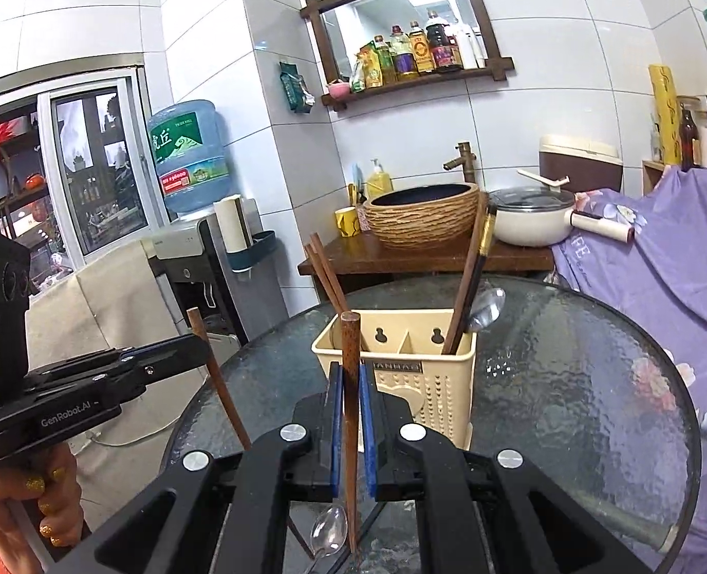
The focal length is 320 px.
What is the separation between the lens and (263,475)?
0.200 ft

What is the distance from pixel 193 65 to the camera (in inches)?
36.30

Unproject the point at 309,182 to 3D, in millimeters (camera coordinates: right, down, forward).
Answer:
(-164, -390, 1123)

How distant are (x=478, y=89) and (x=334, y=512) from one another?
127.7cm

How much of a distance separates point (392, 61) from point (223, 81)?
63.2 cm

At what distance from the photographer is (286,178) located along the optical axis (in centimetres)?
101.4

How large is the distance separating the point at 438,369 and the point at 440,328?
6.8cm

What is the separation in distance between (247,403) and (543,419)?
0.43 m

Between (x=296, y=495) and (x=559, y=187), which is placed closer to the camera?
(x=296, y=495)

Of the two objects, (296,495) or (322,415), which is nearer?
(296,495)

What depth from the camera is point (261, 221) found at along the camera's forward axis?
1.12m

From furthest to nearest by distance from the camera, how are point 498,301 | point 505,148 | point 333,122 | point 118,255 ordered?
1. point 333,122
2. point 505,148
3. point 118,255
4. point 498,301

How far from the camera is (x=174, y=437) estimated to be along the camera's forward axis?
1.313 ft

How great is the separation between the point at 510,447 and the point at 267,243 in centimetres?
93.4

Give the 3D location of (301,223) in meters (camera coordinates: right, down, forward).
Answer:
(-0.183, -0.224, 1.090)

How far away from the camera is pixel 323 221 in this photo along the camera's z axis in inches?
47.51

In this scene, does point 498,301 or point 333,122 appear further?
point 333,122

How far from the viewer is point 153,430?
0.97 m

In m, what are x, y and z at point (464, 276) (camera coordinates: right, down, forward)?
(0.091, -0.008, 0.249)

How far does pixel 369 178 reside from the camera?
1.23 meters

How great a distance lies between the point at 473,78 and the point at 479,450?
46.76 inches

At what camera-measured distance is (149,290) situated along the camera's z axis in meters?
1.03

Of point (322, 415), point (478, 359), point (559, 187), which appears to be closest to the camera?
point (322, 415)
